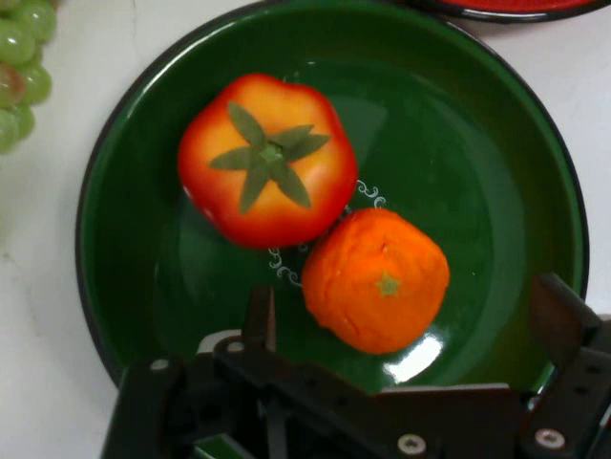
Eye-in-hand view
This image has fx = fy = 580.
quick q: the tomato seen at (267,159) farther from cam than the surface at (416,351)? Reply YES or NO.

NO

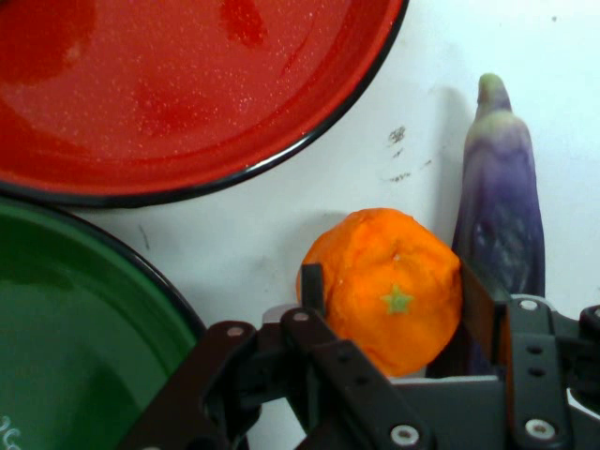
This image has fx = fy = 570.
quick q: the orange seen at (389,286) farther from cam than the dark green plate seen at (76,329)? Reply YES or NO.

NO

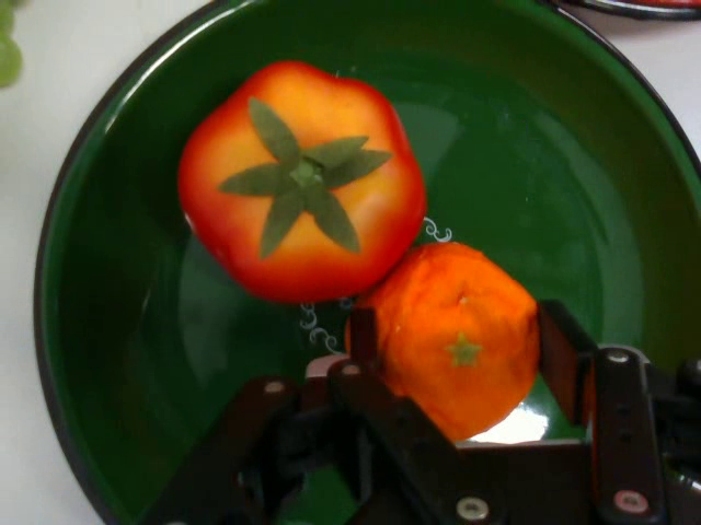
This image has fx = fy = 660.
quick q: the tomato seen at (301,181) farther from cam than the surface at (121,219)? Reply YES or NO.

NO

